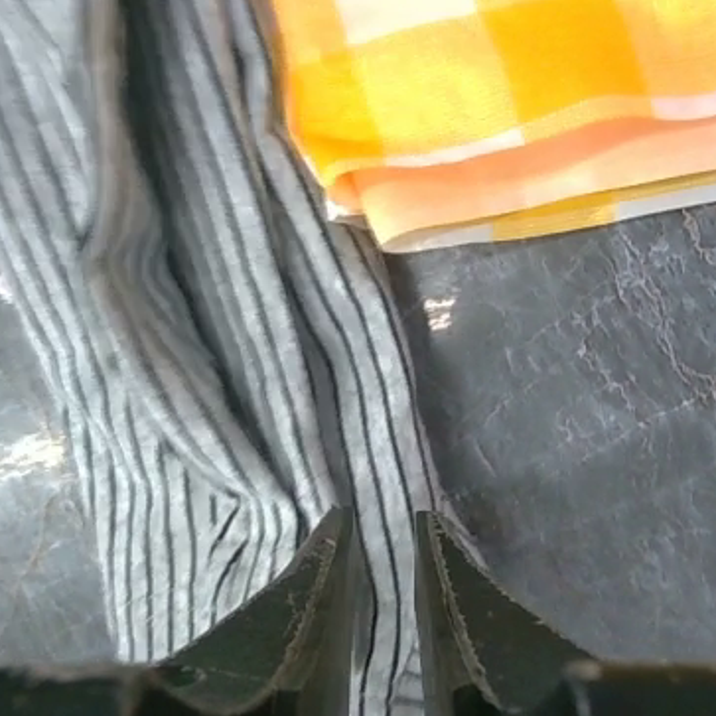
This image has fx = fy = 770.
If the orange garment @ x=488, y=91 gets towed away from the middle of the image, which side goes first, left or right?
a. left
b. right
b. right
Which direction, left or right, would you tug the orange garment @ x=488, y=91 to get it farther from the middle of the image?
a. right
b. left
a. right
